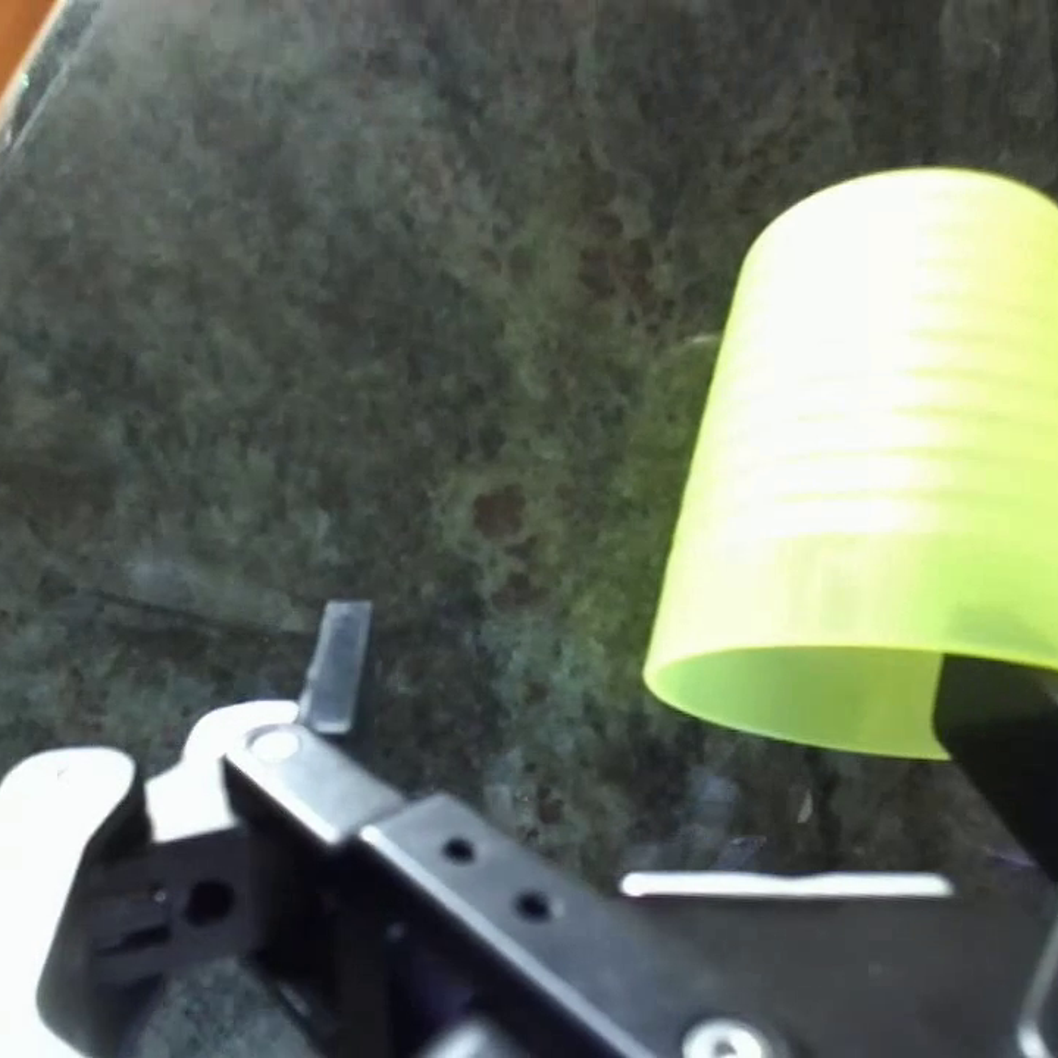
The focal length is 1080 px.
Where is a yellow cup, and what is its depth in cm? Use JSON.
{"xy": [911, 526], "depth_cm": 13.3}
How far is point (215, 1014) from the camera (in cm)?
18.5
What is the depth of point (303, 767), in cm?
11.2
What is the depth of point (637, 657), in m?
0.206
